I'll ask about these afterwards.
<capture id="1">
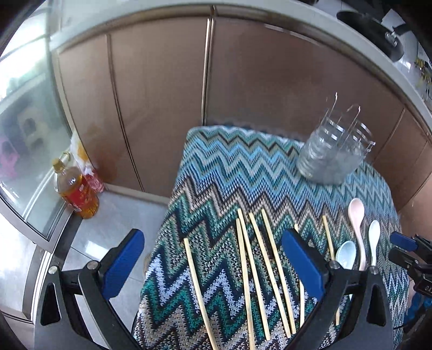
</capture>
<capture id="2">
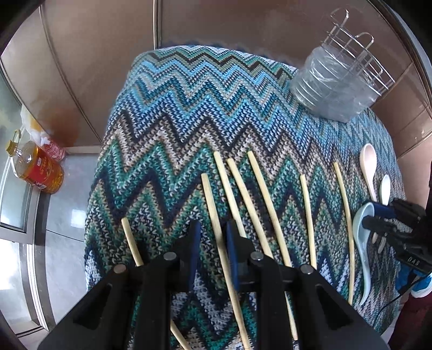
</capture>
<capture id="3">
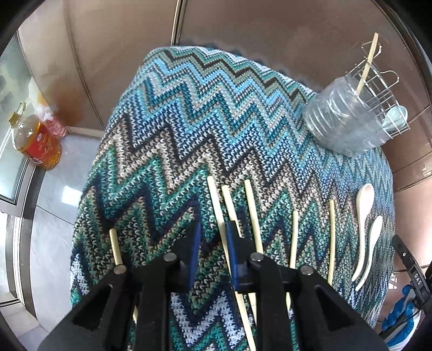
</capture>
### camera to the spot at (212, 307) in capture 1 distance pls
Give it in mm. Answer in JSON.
{"result_mm": 152}

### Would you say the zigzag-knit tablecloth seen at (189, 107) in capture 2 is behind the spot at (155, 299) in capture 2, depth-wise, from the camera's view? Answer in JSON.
{"result": true}

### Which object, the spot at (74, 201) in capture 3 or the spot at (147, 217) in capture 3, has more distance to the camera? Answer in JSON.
{"result": "spot at (74, 201) in capture 3"}

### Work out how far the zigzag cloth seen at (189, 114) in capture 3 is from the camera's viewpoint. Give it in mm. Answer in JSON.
{"result_mm": 152}

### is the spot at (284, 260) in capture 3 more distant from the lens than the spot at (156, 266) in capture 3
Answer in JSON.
{"result": true}

